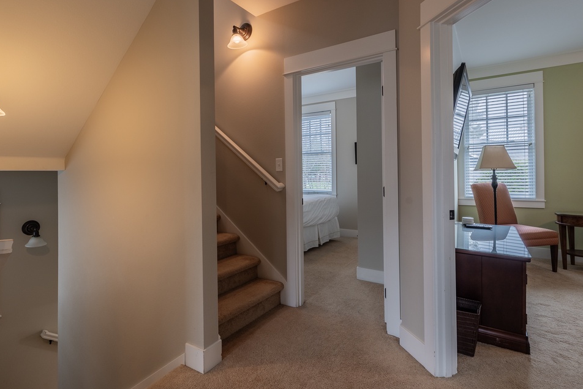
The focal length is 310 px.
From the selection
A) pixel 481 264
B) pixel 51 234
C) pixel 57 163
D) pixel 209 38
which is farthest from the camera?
pixel 51 234

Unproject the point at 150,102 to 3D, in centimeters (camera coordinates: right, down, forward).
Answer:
(-92, -60, 196)

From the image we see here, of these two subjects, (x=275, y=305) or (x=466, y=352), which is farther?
(x=275, y=305)

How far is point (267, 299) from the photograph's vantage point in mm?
2589

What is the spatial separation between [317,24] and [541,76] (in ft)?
11.3

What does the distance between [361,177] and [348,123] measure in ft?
8.83

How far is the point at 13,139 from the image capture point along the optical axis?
2.11 meters

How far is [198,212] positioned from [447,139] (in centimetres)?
146

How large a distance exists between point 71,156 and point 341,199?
4412mm

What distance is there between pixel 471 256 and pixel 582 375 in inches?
30.8

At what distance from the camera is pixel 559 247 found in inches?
164

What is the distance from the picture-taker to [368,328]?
2.36m

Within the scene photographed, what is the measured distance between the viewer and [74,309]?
8.49 feet

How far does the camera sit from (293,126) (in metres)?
2.56

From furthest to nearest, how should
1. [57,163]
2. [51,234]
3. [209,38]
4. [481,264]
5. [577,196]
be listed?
[577,196] > [51,234] > [57,163] > [481,264] > [209,38]

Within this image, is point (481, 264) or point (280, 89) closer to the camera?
point (481, 264)

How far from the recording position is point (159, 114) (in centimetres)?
192

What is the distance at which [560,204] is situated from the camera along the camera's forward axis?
161 inches

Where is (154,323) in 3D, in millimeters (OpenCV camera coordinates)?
(-892, 834, 2049)

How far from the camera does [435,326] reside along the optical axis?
179 centimetres

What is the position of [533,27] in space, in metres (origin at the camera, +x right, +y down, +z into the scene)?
(2.50, -1.73, 3.20)

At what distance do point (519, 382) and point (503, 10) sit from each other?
9.83 feet

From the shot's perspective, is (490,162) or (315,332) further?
(490,162)
